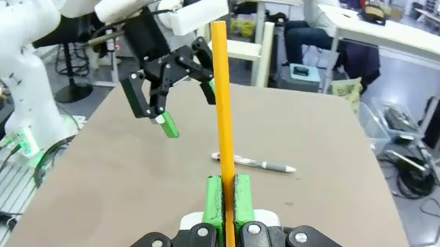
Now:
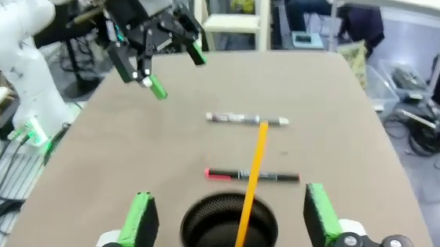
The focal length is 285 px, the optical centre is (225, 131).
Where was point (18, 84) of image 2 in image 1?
[15, 91]
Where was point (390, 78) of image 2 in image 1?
[383, 117]
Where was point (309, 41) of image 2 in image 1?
[306, 73]
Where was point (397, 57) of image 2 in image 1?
[388, 94]
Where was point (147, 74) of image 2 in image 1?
[160, 112]
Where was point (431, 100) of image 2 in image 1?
[422, 142]
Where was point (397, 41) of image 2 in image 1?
[390, 77]
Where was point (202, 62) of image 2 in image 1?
[215, 101]
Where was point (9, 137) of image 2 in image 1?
[0, 144]
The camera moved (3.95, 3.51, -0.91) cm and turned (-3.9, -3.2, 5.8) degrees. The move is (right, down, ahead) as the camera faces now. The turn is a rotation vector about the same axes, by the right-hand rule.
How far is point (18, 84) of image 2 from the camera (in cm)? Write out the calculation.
Same point in image 1: (15, 91)
Lens distortion: too large to triangulate
Depth ≈ 56.9 cm
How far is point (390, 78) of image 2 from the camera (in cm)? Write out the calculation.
Same point in image 1: (383, 117)
Lens distortion: too large to triangulate
Depth ≈ 190.6 cm
